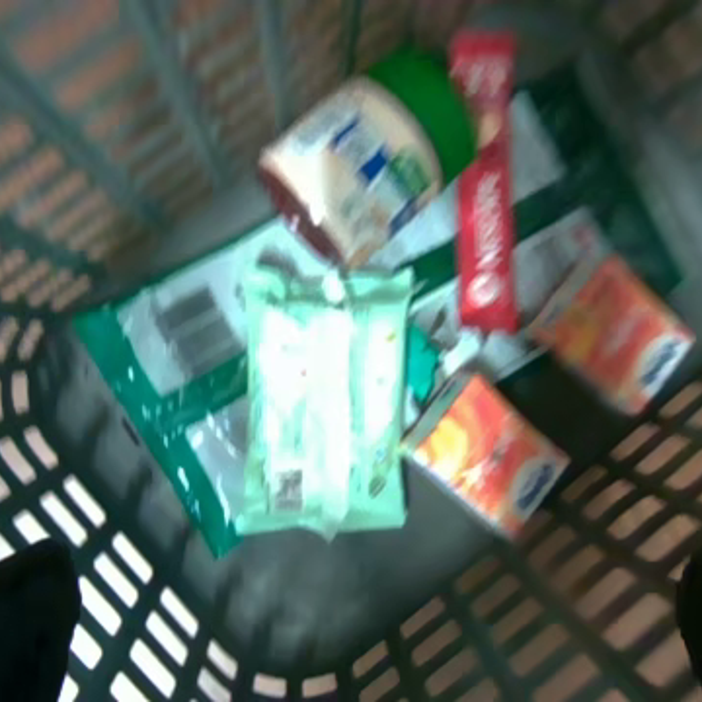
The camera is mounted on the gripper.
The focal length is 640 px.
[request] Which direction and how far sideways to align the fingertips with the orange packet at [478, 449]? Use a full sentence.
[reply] With respect to the gripper tips, the lateral displacement of the orange packet at [478, 449] is 2.1 inches right.
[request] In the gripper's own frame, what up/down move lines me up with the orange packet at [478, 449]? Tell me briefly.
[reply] Move the gripper 4.3 inches down.
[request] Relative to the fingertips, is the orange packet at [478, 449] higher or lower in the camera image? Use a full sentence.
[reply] The orange packet at [478, 449] is higher in the camera image.
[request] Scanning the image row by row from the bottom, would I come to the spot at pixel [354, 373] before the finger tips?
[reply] No.
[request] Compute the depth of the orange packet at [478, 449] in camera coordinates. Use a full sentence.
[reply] The camera depth at the orange packet at [478, 449] is 12.3 inches.
